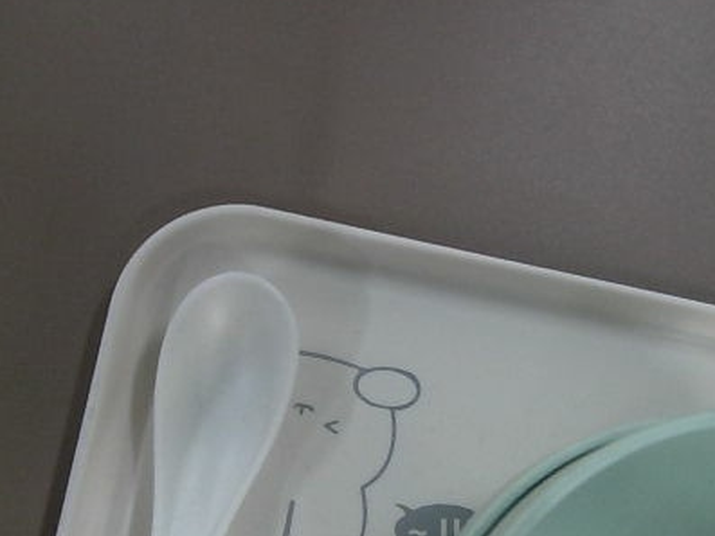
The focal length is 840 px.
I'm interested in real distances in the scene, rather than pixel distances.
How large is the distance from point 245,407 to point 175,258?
0.046 metres

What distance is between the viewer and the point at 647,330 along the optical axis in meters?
0.254

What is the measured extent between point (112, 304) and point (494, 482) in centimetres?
11.9

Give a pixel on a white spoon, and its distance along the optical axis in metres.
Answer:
(190,486), 0.217 metres

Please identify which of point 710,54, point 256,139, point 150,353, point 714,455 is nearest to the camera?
point 714,455

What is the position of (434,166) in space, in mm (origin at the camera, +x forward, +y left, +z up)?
(257, -23, 31)

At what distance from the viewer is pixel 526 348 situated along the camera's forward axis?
24.8cm

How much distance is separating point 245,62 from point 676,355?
0.157 metres

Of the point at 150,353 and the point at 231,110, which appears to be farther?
the point at 231,110

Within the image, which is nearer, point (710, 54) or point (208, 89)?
point (208, 89)

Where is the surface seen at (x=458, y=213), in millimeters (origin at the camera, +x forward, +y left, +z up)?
(255, -31, 17)

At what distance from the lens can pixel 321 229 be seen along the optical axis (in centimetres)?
23.9

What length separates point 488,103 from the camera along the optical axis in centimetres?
26.3

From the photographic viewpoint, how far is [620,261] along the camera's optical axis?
25.9 centimetres

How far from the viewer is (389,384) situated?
0.789 ft

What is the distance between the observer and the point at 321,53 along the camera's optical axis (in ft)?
0.848

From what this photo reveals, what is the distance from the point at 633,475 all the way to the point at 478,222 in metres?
0.095

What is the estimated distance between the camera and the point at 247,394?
0.222 m
